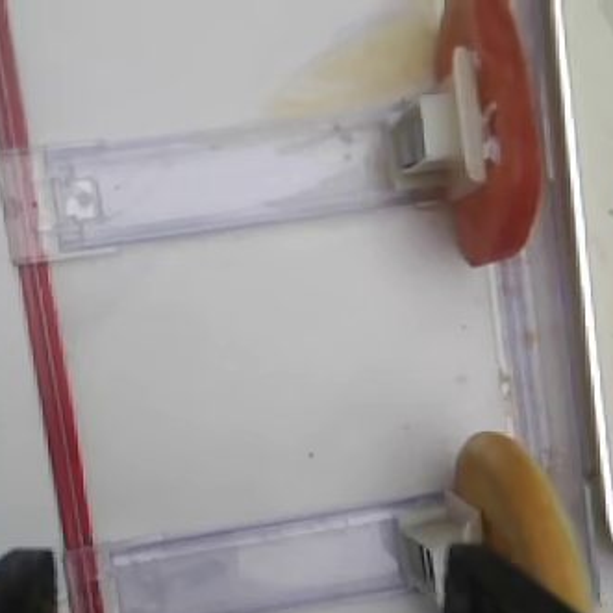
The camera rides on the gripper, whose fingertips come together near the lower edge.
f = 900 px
Input: How far in the gripper's pointing direction does the red strip @ (x=37, y=354) lie beyond the fingertips?
Output: 20.1 centimetres.
Input: do i go right to grab the red strip @ (x=37, y=354)?
Output: No.
